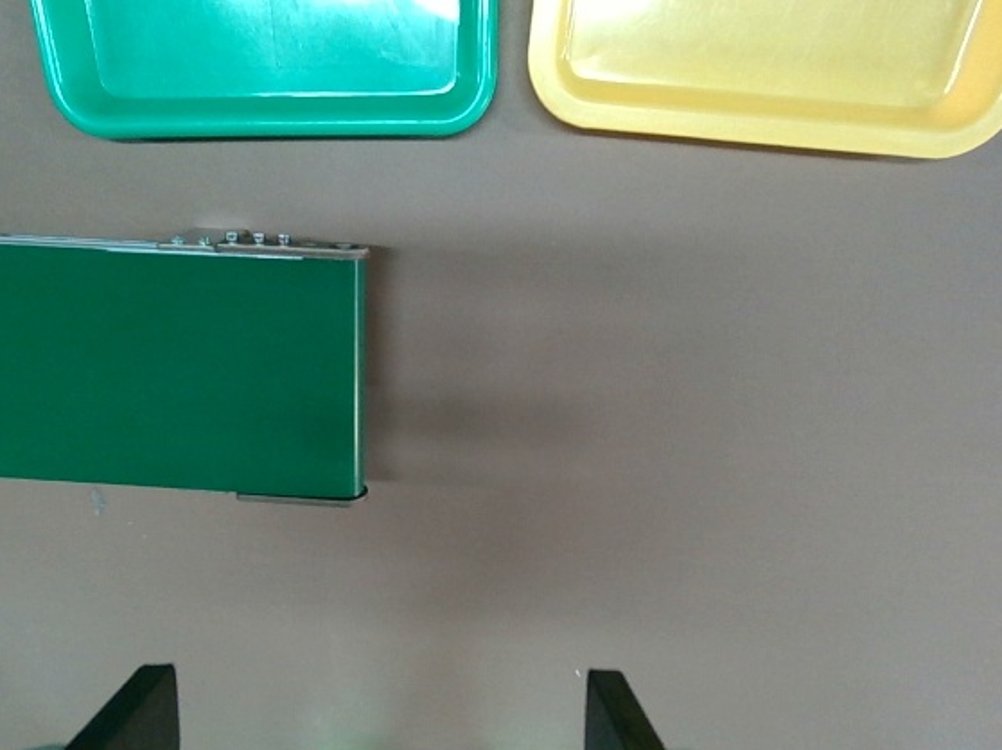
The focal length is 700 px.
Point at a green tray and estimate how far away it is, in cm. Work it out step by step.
Position in the image: (135, 67)
Endpoints: (43, 69), (494, 69)
Apparent size = 494 - 43 = 451 px
Actual size ~ 25.2 cm
Distance = focal length * actual size / apparent size = 700 * 25.2 / 451 = 39.1 cm
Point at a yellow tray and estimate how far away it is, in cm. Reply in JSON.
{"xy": [853, 76], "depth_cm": 38.6}
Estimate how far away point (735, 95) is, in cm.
39.1
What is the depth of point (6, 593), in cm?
57.5
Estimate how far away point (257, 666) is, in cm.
59.3
